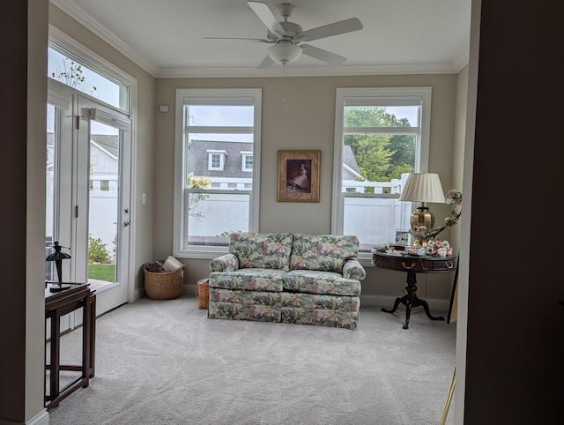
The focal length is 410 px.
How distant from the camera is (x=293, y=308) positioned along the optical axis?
401 centimetres

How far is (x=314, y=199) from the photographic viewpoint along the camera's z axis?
4.92 m

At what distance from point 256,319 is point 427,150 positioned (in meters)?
2.68

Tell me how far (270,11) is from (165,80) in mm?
2738

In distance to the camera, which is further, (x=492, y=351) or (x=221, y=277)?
(x=221, y=277)

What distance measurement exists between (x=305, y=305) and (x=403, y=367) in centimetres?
118

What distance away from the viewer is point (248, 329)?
3.81 m

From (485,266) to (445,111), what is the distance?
3.50 m

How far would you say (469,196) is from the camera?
1663 millimetres

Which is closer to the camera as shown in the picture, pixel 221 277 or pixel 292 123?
pixel 221 277

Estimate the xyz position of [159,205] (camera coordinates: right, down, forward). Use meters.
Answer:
(-1.55, -0.08, 5.22)

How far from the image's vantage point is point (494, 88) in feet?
5.30

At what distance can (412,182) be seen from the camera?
417 centimetres

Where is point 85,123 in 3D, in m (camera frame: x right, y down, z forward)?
(-1.78, -0.81, 3.74)

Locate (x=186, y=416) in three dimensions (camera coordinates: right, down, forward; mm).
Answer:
(-525, 1120, 2268)

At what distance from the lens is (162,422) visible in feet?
7.21

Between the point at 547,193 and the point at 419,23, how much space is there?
2.52 meters

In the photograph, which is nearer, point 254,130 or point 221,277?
point 221,277

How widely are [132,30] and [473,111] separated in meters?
3.40

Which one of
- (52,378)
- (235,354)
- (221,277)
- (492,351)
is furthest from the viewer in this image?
(221,277)

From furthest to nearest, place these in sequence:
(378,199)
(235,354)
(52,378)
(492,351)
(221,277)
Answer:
1. (378,199)
2. (221,277)
3. (235,354)
4. (52,378)
5. (492,351)

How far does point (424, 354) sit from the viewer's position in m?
3.34

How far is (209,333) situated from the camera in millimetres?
3676
